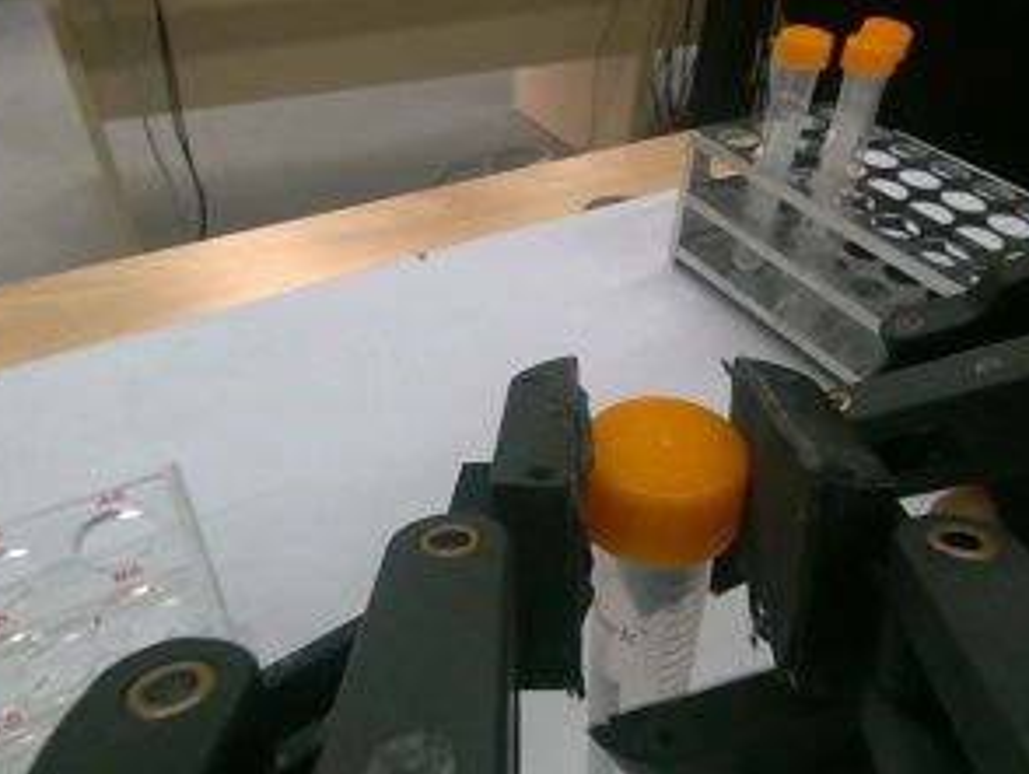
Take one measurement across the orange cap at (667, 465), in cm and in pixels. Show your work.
Real size: about 2.3 cm
Edges: (655, 566), (676, 399)
Size in the image = sqrt((676 - 655)^2 + (566 - 399)^2) = 168 px
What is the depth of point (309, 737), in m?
0.065
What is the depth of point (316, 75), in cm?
140.8
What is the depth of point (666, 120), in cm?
184.3
